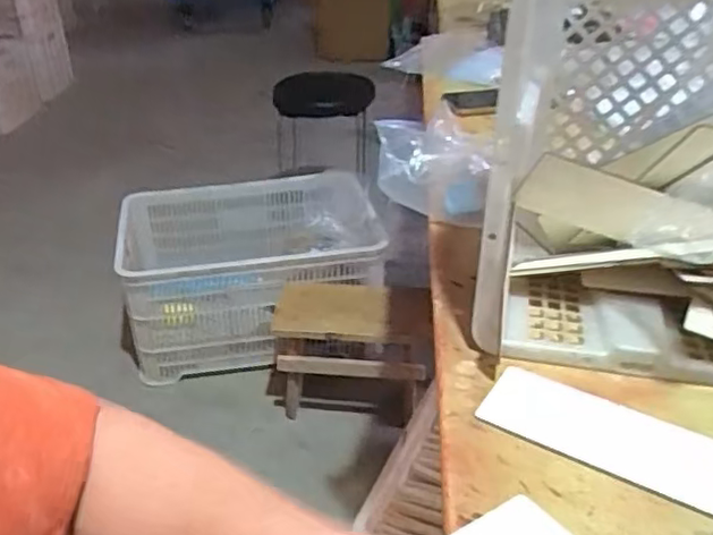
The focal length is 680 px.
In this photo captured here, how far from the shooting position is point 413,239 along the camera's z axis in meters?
2.13

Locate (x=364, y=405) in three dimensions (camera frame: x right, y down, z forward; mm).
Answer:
(11, 310, 1524)

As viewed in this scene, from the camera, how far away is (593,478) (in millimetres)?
437

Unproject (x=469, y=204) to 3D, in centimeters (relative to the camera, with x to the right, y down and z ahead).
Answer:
(10.8, -6.0, 70.2)

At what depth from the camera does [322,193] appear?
5.669ft

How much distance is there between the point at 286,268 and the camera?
4.857ft

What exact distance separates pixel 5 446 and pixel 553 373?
386mm

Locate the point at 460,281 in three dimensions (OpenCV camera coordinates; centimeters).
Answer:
(8.9, 1.4, 62.6)

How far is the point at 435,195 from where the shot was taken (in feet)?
2.38

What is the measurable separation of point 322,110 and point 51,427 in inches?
60.44

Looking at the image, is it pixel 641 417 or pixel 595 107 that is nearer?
pixel 641 417

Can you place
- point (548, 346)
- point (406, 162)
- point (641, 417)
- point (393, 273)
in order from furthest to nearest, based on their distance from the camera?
point (393, 273) → point (406, 162) → point (548, 346) → point (641, 417)

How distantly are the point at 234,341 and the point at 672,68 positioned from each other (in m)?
1.18

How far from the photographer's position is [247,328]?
1568 millimetres

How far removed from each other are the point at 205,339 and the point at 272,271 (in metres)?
0.24

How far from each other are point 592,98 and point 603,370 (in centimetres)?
22.6

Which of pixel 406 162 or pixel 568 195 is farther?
pixel 406 162

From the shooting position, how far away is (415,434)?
46.62 inches

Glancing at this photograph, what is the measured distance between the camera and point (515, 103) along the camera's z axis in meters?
0.46

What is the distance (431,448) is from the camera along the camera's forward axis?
1.21m

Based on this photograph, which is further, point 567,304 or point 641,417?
point 567,304

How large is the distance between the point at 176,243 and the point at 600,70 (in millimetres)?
1376

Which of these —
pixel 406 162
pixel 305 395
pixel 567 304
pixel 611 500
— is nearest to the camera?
pixel 611 500
